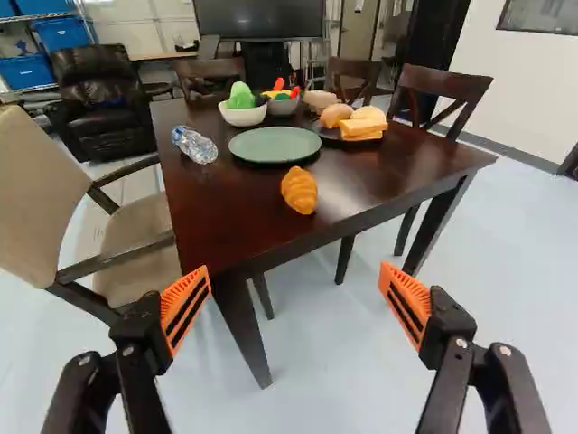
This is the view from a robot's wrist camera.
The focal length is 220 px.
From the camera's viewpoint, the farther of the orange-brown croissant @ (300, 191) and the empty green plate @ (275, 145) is the empty green plate.
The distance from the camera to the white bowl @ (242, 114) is 69.8 cm.
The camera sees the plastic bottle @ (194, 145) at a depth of 50.0 cm.
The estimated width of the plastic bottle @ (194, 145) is 6.3 cm.
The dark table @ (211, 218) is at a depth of 37.6 cm.
